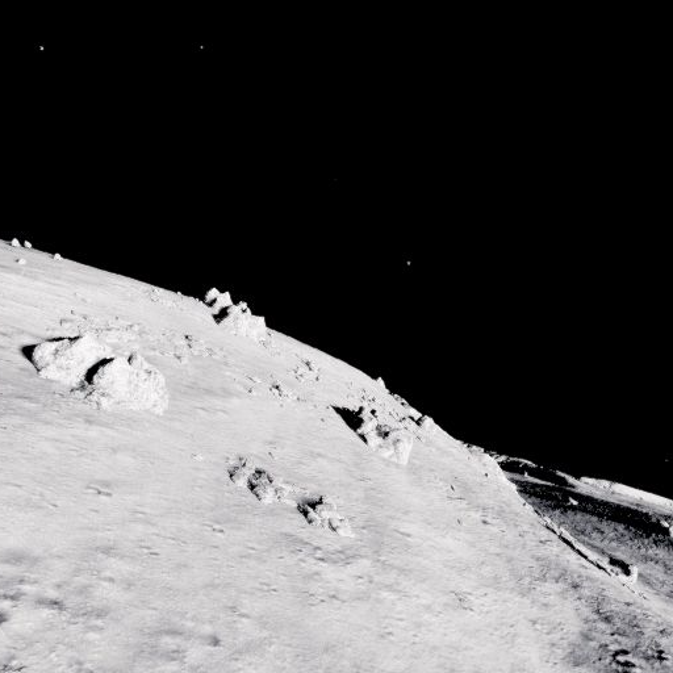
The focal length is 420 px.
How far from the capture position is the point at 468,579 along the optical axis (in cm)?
2305

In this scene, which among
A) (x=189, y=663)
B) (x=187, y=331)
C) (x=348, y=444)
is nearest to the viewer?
(x=189, y=663)

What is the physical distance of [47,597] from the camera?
9.94 metres

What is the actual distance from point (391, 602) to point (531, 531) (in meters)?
25.9

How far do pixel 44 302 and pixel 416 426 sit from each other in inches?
1922

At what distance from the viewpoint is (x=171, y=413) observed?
939 inches

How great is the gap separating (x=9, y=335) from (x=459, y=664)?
89.4 feet

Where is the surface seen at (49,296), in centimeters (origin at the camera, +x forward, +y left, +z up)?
(3219, 2270, 308)

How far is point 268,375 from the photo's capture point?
41.4m

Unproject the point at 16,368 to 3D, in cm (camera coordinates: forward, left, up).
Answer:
(2021, 1595, -165)

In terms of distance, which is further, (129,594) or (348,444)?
(348,444)

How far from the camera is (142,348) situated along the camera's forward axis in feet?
102

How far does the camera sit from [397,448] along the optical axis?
3807 centimetres

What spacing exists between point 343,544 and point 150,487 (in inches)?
364

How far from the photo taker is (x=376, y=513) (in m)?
25.3

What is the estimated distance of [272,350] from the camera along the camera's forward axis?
5091 cm

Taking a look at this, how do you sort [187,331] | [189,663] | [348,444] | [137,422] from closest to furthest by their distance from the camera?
[189,663]
[137,422]
[348,444]
[187,331]

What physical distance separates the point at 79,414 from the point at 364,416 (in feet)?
86.8

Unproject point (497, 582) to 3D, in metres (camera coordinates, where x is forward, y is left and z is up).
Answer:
(24.26, -9.08, -14.04)

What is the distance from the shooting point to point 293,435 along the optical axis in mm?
30354

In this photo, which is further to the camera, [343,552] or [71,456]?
[343,552]

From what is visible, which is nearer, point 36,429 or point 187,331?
point 36,429

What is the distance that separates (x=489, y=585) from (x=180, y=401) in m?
20.7
